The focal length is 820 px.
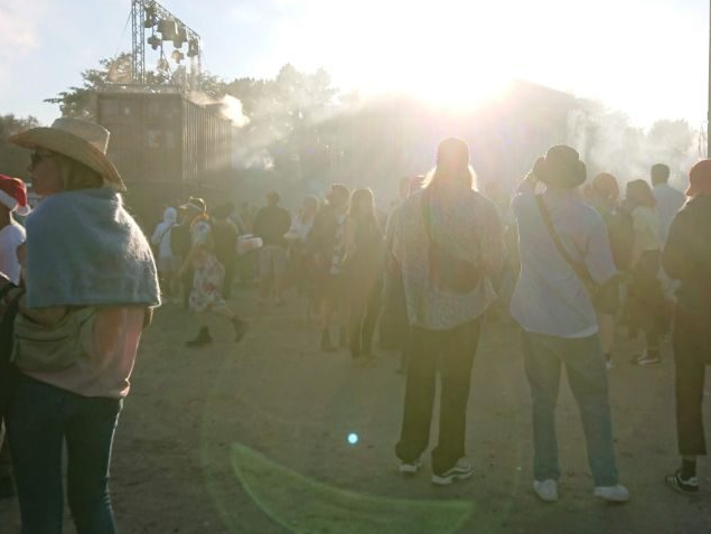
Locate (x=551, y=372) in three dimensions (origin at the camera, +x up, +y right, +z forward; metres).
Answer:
(-0.59, 1.10, 4.55)

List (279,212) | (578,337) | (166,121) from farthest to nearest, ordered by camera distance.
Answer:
(166,121) > (279,212) > (578,337)

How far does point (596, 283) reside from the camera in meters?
4.51

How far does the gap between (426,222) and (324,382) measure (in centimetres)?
362

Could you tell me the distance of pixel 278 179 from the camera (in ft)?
153

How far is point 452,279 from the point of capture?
464 cm

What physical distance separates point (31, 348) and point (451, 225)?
2.61m

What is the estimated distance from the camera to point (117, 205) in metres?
2.94

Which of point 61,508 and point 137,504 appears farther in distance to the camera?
point 137,504

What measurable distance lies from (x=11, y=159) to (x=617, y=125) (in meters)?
43.5

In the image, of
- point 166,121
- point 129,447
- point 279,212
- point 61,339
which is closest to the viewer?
point 61,339

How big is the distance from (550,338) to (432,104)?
32.3m

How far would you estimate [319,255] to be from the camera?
1023cm

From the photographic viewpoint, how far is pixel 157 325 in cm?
1243

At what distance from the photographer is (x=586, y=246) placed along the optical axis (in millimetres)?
4485

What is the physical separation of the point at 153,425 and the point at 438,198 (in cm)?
309

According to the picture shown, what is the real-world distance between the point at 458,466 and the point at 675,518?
1.27m

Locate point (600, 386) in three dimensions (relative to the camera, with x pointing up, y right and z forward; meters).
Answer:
(-0.66, 1.35, 4.42)

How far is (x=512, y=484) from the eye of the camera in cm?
486

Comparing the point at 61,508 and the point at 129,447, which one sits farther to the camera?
the point at 129,447

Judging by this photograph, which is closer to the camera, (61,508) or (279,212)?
(61,508)

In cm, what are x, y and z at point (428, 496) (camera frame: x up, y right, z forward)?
(-132, 42, 469)

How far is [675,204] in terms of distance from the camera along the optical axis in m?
9.02
